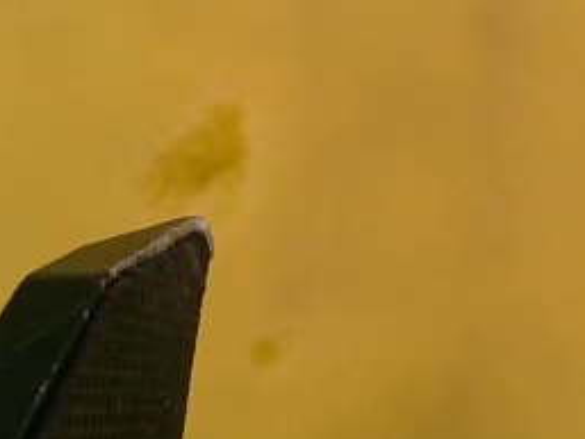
Please tell me the depth of the spot at pixel (235, 176) as seen from the camera. In cm, please.
Answer:
Looks like 14.3 centimetres.
Q: distance between the spot at pixel (501, 185) and the spot at pixel (130, 262)? In cm, please.
Answer:
Just about 7.3 centimetres.
distance the spot at pixel (235, 176) and the spot at pixel (501, 60)
In cm, please.
Answer:
I'd say 4.8 centimetres.
How far away from the viewer does the spot at pixel (194, 330) sit? In cm, please.
Answer:
I'd say 10.0 centimetres.
Determine the distance from the spot at pixel (62, 433) to the spot at pixel (135, 101). In cm, please.
Answer:
Straight line: 8.8 centimetres.
Is the spot at pixel (501, 185) nearer to the camera than the spot at pixel (62, 433), or the other way round?
Answer:
Pretty sure it's the spot at pixel (62, 433).
distance from camera to the spot at pixel (501, 60)? In cm, please.
Answer:
It's roughly 14.5 centimetres from the lens.
